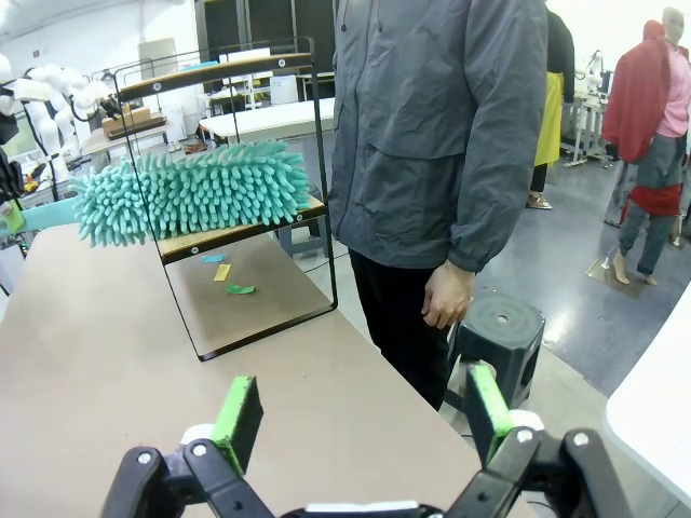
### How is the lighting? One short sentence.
The scene is brightly lit, with some washed-out white areas.

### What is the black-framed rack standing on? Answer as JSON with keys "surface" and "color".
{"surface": "table", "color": "beige"}

### i need the depth for the person located at [432, 130]
Around 53.5cm

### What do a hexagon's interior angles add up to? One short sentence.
A hexagon's interior angles add up to 720 degrees.

### How far back is pixel [207, 330] relative to pixel [306, 459], as seen by the camera?
Around 17.7cm

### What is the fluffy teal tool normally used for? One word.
Dusting

